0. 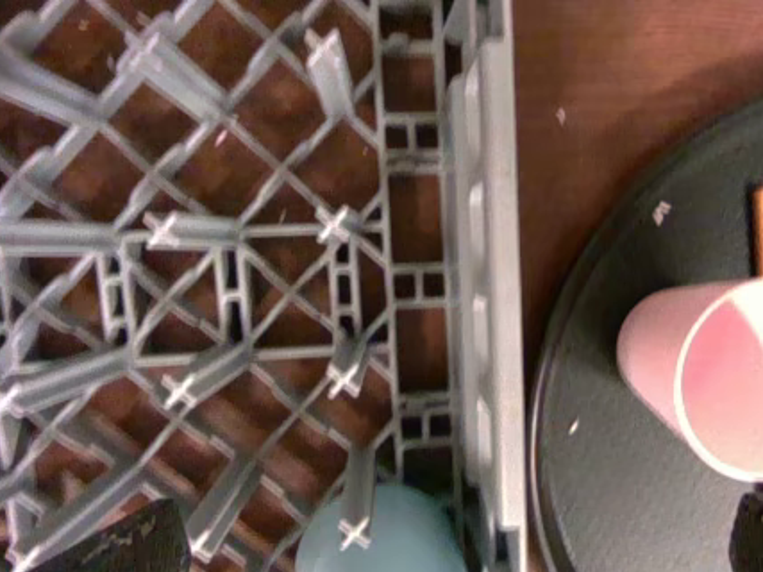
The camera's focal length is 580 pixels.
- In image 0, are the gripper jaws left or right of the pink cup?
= left
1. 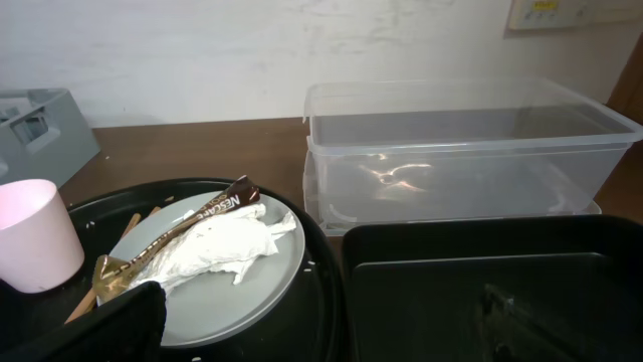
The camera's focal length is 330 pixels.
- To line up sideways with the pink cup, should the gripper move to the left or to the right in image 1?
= left
